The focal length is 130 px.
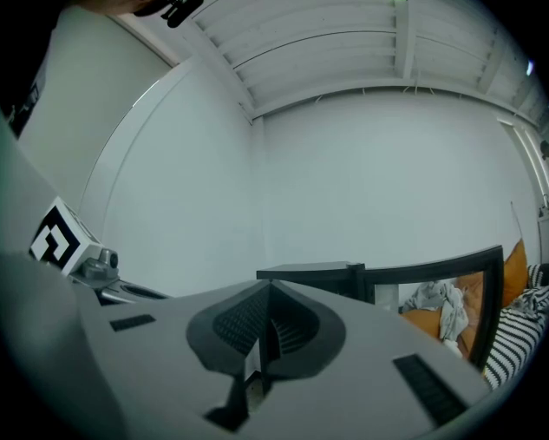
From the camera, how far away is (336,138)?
1.005 metres

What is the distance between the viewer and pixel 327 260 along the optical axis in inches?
32.84

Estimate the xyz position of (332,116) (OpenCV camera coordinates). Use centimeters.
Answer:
(59.4, -105.4, 106.5)

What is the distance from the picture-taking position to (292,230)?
973 millimetres

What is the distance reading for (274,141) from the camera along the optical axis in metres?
1.253

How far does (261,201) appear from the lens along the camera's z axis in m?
1.091

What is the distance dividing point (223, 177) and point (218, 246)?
0.476m

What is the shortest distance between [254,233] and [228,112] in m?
1.182

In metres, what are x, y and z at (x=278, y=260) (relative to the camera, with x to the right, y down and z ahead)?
(0.032, 0.306, 0.957)

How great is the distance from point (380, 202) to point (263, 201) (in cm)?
89.2

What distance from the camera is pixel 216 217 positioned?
76.9 centimetres

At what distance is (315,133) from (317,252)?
3.566 feet

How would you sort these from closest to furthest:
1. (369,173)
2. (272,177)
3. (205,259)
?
(205,259) < (369,173) < (272,177)

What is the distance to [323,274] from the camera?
390 mm

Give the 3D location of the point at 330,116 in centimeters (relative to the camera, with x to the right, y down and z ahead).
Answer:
(57.8, -105.6, 107.2)

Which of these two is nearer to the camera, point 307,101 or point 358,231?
point 358,231

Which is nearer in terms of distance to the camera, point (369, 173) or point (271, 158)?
point (369, 173)

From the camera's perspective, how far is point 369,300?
27.2 centimetres

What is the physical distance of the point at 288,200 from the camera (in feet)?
3.415

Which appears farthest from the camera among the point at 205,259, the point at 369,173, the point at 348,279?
the point at 369,173

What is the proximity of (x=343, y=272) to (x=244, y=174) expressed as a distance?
1.043 metres

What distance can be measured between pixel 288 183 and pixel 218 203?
0.585 metres
